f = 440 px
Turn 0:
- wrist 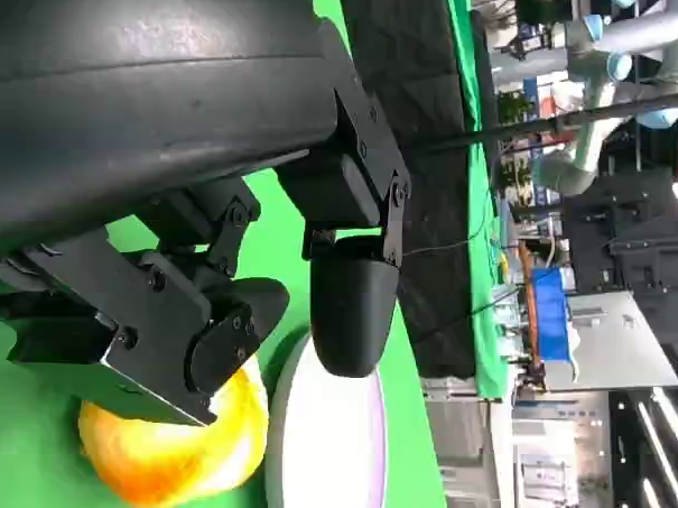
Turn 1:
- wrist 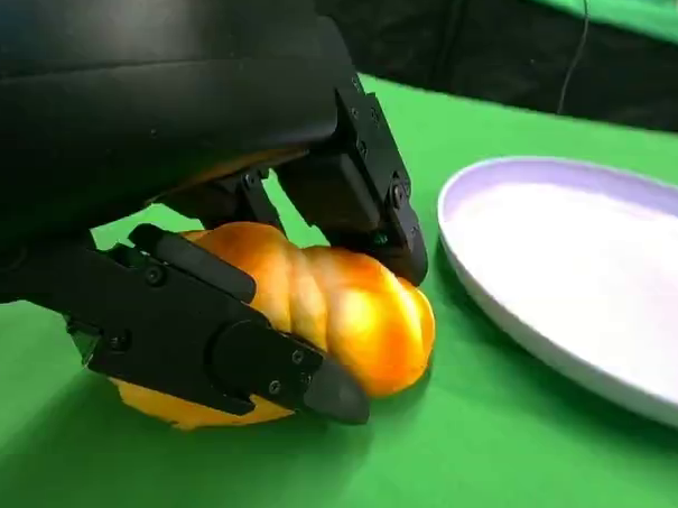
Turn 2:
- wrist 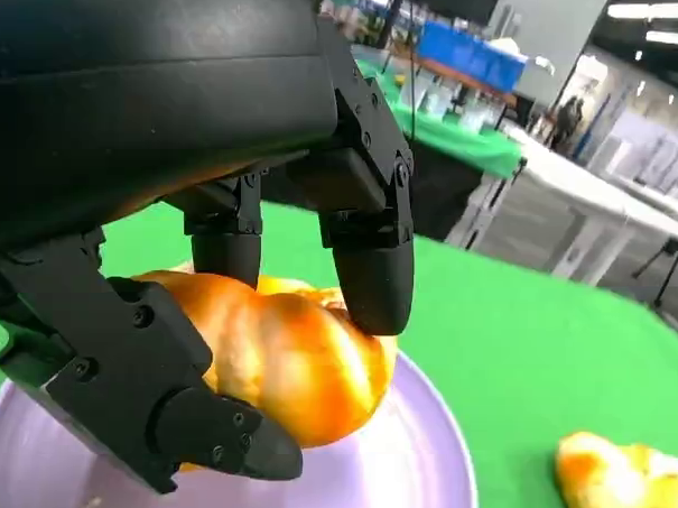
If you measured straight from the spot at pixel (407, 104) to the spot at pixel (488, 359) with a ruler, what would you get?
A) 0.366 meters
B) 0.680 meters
B
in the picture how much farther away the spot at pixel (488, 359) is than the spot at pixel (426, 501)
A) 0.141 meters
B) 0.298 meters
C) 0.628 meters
A
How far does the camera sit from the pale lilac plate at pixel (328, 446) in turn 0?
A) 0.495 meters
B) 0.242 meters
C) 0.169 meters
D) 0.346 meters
D
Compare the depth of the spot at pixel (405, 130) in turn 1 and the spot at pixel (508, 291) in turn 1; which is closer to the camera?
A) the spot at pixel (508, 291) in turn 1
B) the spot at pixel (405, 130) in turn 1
A
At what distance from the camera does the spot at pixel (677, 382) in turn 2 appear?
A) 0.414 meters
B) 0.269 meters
A
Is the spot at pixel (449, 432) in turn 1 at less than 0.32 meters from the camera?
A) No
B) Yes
B
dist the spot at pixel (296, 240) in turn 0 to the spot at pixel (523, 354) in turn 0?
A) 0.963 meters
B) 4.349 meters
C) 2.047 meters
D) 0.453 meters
A
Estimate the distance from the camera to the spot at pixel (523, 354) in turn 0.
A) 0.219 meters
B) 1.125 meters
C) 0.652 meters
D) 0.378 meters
B
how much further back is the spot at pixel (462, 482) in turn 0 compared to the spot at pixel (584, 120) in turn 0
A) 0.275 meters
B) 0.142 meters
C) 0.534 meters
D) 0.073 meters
C
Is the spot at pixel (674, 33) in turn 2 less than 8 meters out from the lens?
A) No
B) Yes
B
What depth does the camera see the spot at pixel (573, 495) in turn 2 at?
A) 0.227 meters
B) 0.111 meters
A
